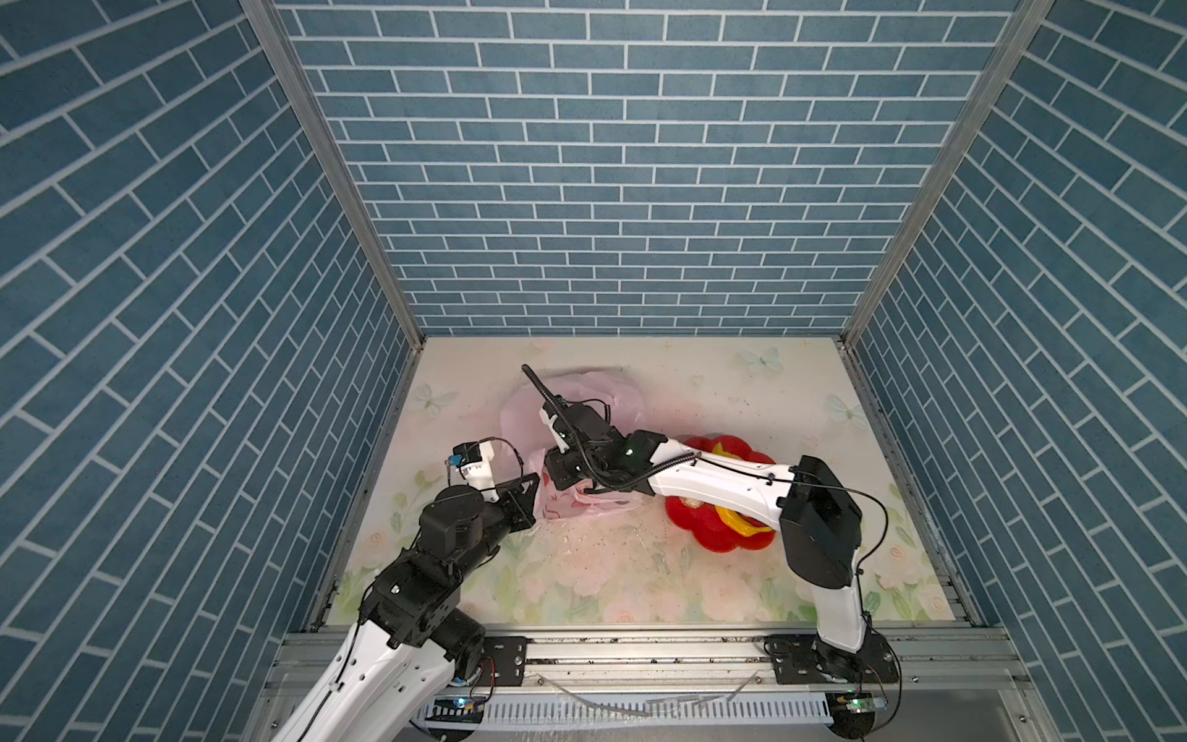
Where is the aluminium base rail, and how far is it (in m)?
(711, 669), 0.751 m
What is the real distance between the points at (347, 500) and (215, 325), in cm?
46.8
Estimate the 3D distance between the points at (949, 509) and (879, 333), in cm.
44.5
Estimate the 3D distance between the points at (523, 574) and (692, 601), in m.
0.313
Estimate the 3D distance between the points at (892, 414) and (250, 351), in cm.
130.4
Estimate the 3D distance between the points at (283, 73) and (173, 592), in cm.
80.1
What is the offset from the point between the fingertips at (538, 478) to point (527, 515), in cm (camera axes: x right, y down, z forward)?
0.3, 2.9, -10.4
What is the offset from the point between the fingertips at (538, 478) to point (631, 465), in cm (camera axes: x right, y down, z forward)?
14.7, -4.2, -11.3
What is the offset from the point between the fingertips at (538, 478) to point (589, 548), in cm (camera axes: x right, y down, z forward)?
7.5, 16.6, 13.9
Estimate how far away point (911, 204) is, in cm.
97.8
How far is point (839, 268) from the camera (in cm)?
111.2
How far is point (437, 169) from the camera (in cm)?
91.6
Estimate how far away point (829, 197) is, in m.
0.968
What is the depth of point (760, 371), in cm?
117.4
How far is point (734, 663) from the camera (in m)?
0.767
